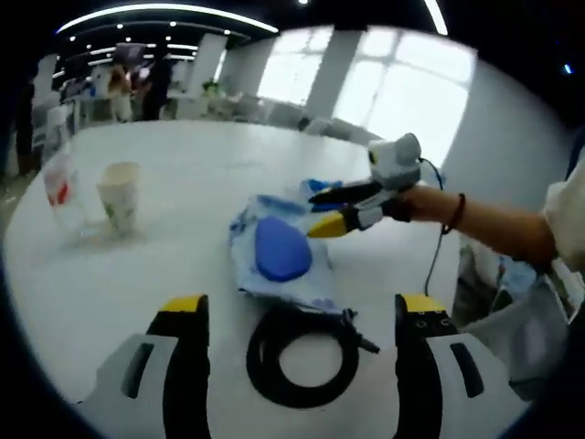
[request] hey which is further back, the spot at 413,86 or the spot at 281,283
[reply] spot at 413,86
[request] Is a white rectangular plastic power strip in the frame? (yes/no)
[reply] No.
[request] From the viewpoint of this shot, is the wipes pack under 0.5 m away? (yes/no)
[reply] Yes.
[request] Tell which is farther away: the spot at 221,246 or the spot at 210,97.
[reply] spot at 210,97
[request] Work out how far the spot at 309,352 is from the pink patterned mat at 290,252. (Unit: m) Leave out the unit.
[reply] Not in view.
